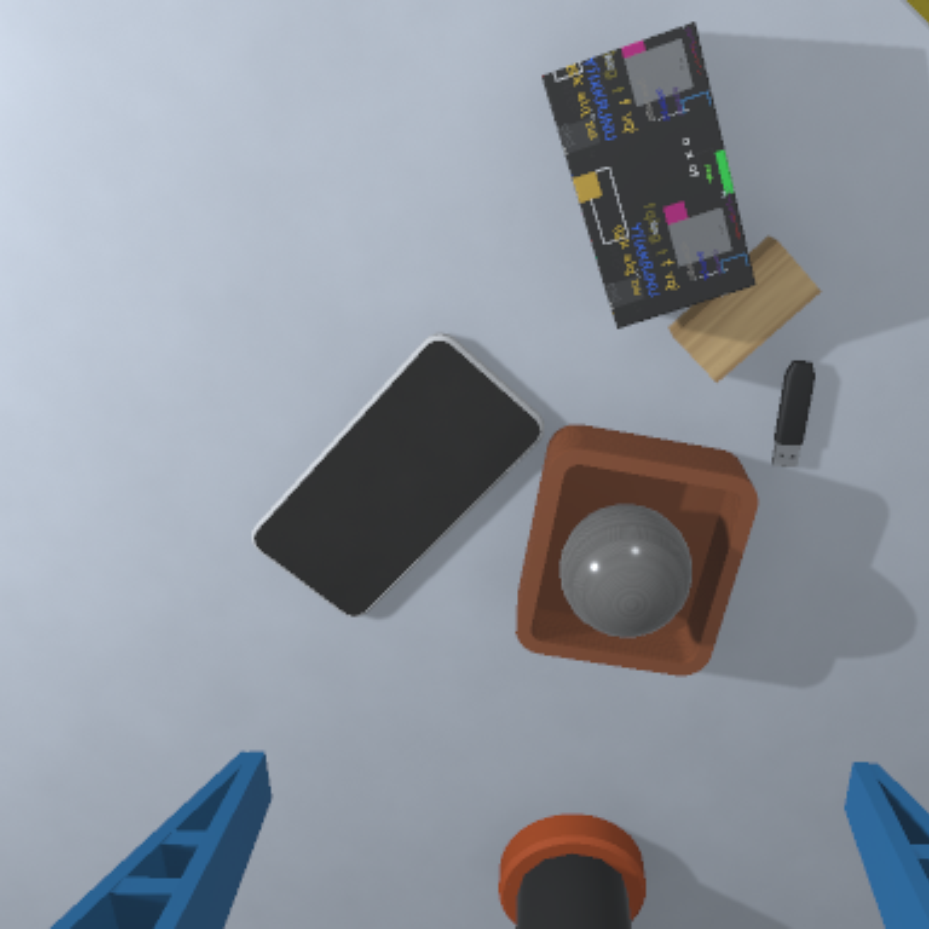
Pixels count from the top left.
Distance, please: fingertips to the phone.
=> 30.5 centimeters
Along the approach direction, how far must the gripper still advance to reach the ball?
=> 23.3 centimeters
how far sideways is the ball from the tool tip
=> right 2.9 centimeters
sideways + vertical offset from gripper axis to the block at (746, 313)
=> right 8.3 centimeters, up 1.0 centimeters
